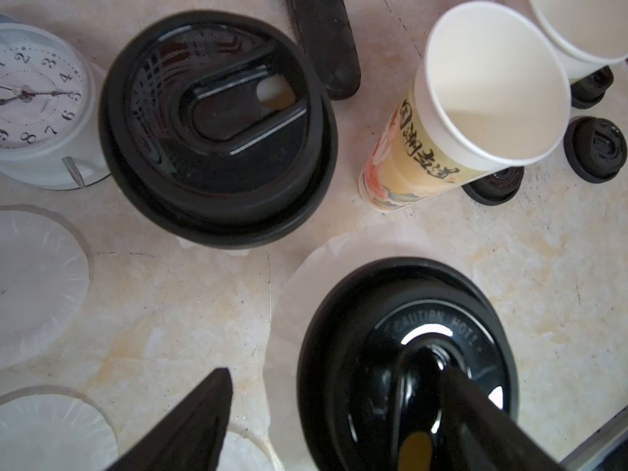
1. To guide a person at the camera from the cup at pixel 481,66 to the white alarm clock at pixel 25,86, do I say go right or left?
left
2. Suppose the robot spins its wrist half a turn around the camera's viewing axis. Would the white alarm clock at pixel 25,86 then appear left or right of the cup at pixel 481,66?
right
